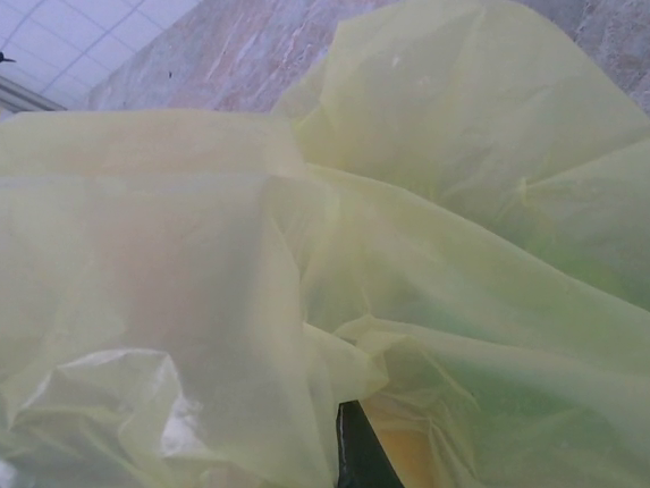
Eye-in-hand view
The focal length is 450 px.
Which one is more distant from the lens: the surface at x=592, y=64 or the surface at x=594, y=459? The surface at x=592, y=64, by depth.
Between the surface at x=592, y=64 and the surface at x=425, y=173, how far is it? I'd say 87 mm.
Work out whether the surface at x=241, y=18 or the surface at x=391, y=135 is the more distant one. The surface at x=241, y=18 is more distant.
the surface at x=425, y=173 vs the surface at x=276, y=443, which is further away Looks like the surface at x=425, y=173.
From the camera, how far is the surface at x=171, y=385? About 95 mm.
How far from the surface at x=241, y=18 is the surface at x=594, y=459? That's roughly 453 mm.
